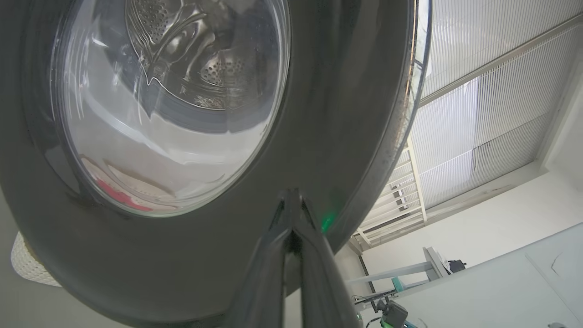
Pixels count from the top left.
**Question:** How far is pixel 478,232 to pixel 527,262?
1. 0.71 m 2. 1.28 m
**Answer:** 2. 1.28 m

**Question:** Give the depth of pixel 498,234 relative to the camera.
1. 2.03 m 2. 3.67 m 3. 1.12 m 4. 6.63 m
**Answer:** 1. 2.03 m

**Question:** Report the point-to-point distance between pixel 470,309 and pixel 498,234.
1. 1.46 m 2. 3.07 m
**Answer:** 1. 1.46 m

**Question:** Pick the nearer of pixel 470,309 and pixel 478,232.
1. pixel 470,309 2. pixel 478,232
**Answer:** 1. pixel 470,309

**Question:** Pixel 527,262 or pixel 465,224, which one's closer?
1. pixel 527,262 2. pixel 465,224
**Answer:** 1. pixel 527,262

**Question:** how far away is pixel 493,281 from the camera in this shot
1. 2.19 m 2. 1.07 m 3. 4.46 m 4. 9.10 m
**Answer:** 2. 1.07 m

